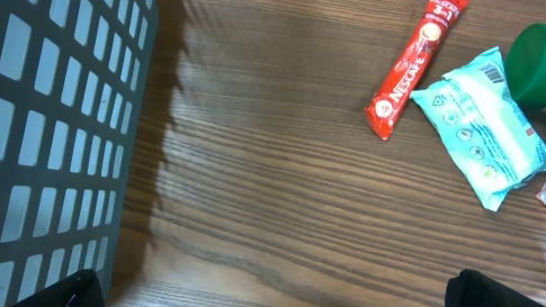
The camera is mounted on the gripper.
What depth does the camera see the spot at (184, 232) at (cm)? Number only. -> 33.3
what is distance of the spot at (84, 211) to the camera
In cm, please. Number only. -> 24.2
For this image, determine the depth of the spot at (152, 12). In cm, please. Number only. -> 32.6
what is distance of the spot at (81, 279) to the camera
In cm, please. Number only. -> 8.7
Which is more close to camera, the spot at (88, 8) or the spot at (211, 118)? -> spot at (88, 8)
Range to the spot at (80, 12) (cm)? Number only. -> 20.6
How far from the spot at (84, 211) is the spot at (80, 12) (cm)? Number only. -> 12.4
